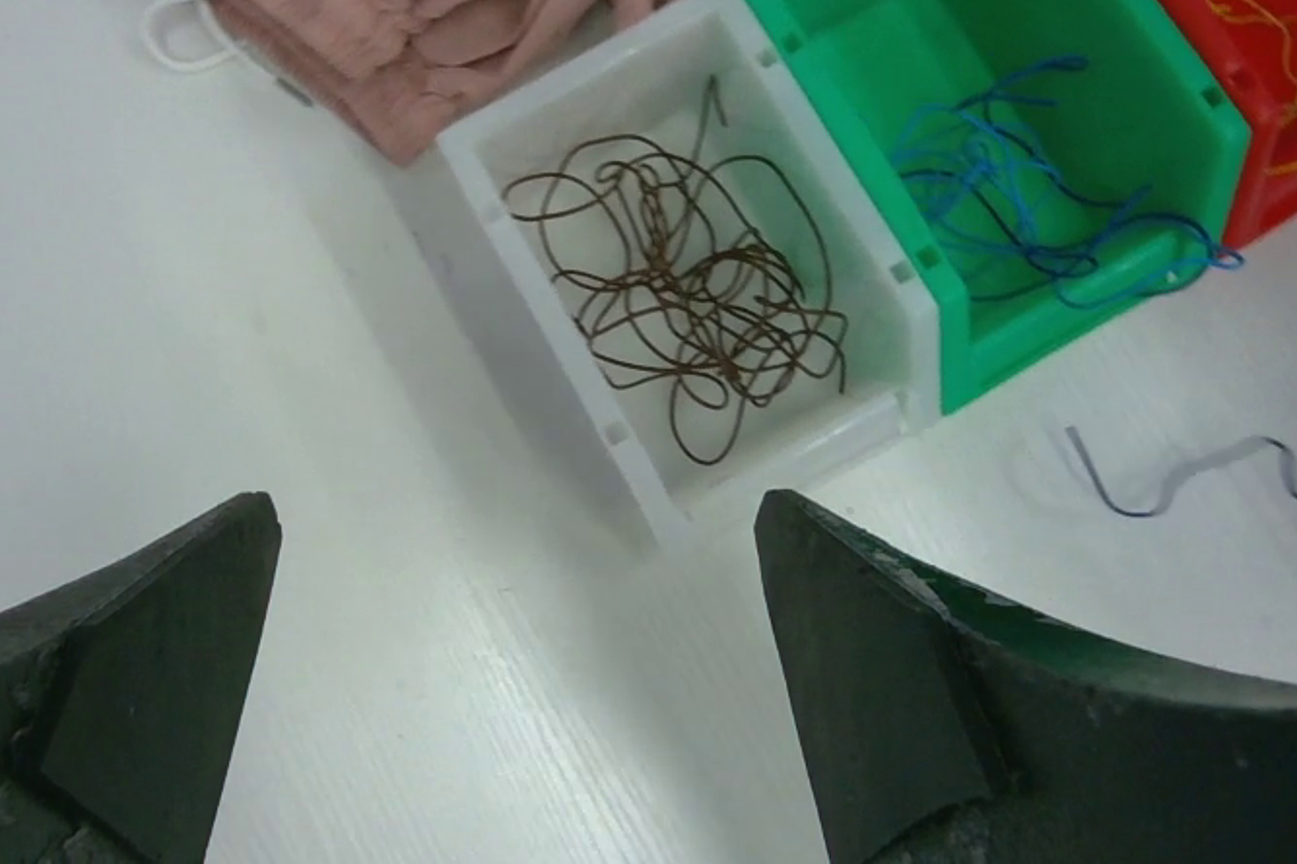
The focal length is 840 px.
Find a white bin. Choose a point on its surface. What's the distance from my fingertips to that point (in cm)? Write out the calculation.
Where the fingertips would meet: pixel (514, 506), depth ≈ 14.9 cm
White bin: pixel (630, 88), depth ≈ 31.9 cm
Ahead = object depth - fingertip depth = 31.9 - 14.9 = 17.0 cm
Right of the fingertips ≈ 4.2 cm
Down from the fingertips ≈ -13.8 cm
Distance = √(ahead² + right² + down²) = √(17.0² + 4.2² + (-13.8)²) = 22.3 cm
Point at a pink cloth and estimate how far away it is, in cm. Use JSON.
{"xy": [400, 18], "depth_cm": 33.0}
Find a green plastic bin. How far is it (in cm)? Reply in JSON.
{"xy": [903, 14], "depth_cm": 37.2}
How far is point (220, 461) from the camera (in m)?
0.37
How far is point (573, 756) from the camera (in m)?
0.35
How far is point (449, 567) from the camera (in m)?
0.36
